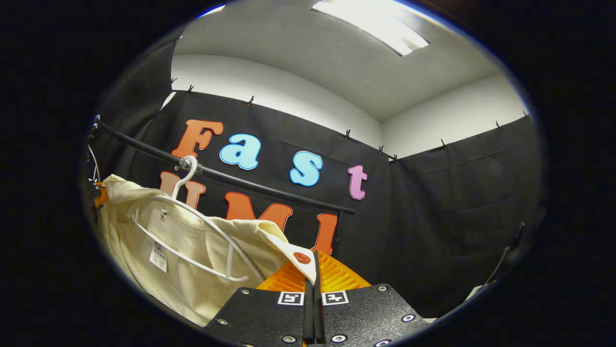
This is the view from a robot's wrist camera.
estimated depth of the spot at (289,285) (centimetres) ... 7.9
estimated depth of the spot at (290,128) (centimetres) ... 105.8
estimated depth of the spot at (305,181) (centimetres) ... 96.6
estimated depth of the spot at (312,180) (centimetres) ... 98.3
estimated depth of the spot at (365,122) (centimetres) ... 238.4
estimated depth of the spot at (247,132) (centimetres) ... 91.9
